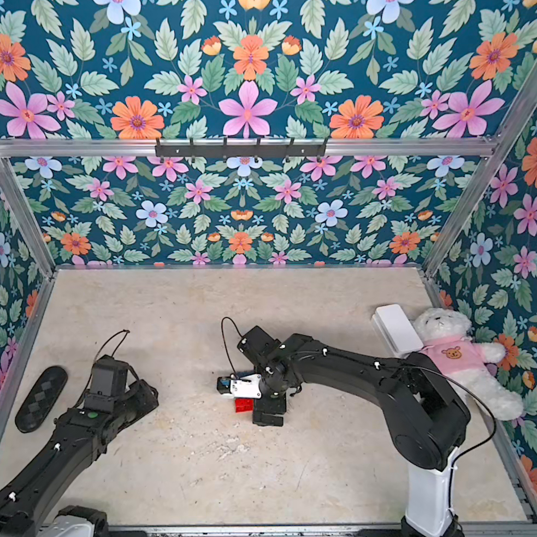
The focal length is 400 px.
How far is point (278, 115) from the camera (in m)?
0.90
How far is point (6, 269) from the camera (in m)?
1.06
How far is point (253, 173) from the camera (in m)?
1.03
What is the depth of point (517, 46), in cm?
79.8
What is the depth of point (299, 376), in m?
0.68
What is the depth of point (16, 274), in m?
1.10
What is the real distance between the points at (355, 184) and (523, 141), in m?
0.36
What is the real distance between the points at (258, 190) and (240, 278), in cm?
26.9
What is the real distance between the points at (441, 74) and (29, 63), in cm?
85.1
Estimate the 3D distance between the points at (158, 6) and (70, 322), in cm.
76.4
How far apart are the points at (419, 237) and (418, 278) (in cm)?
12.5
